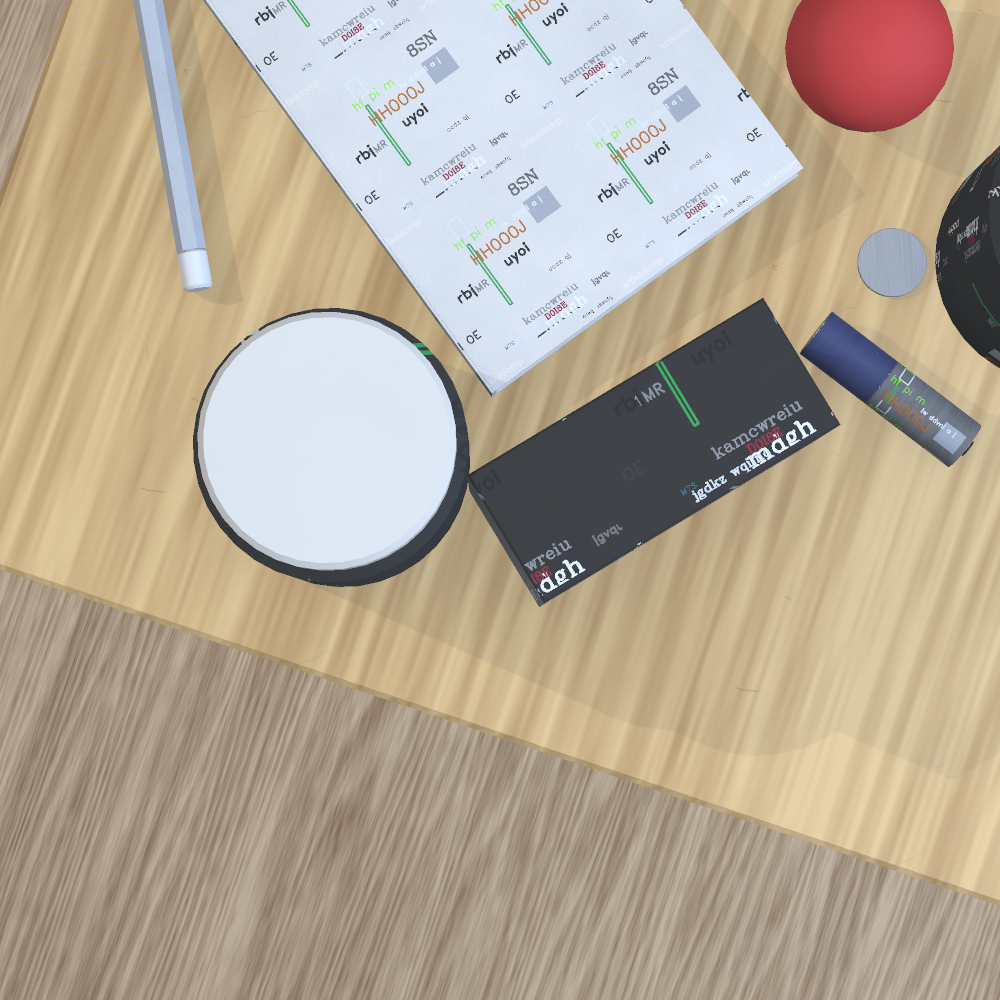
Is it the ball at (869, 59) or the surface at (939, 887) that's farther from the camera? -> surface at (939, 887)
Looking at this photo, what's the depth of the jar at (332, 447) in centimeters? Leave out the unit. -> 82.0
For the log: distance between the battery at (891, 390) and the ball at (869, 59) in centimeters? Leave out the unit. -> 11.3
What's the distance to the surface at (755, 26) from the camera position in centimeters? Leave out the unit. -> 92.6
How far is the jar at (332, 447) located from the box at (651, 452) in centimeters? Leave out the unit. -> 10.0
